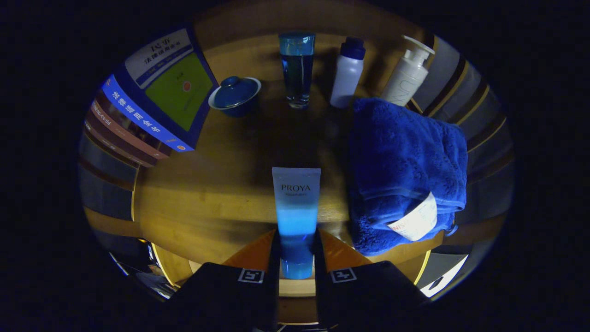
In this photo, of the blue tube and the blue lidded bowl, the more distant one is the blue lidded bowl.
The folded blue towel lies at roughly 10.1 centimeters from the camera.
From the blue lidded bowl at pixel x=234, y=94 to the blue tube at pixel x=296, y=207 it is 17.7 centimeters.
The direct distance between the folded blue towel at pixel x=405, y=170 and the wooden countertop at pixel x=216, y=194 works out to 20.7 centimeters.
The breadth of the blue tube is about 3.1 centimeters.
